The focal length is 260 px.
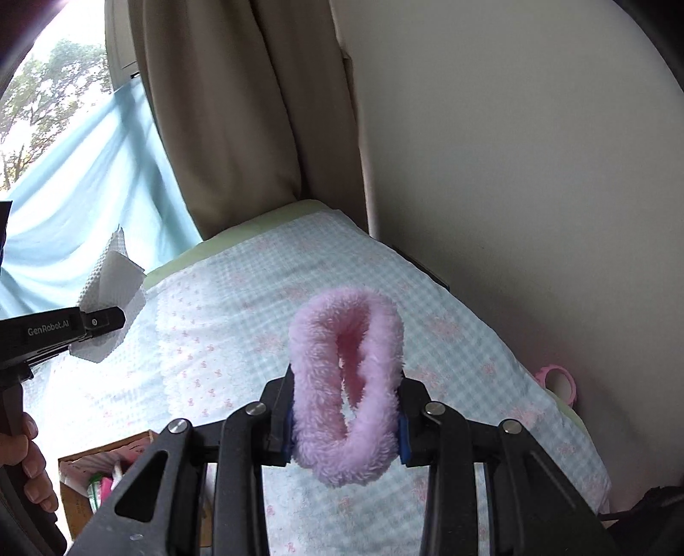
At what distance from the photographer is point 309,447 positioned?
0.07 m

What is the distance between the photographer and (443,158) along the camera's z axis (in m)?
0.49

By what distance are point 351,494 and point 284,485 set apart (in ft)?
0.30

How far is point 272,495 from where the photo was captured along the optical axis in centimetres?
26.4

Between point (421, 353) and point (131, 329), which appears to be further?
point (131, 329)

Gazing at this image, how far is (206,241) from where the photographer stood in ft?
2.36

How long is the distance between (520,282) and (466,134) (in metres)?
0.32

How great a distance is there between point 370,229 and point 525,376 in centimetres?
74.2

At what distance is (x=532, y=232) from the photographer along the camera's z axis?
37.9 cm

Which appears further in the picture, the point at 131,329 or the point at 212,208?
the point at 212,208

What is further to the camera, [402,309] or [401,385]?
[402,309]

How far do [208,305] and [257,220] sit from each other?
1.101 feet

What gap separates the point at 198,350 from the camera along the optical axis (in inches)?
17.29

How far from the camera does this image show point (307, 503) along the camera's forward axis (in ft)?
0.83

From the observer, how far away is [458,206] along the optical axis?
20.69 inches

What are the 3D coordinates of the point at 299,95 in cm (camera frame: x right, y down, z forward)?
(-12.1, -55.5, 58.1)

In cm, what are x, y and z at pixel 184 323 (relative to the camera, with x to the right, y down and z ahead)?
(-34.3, 6.7, 49.5)
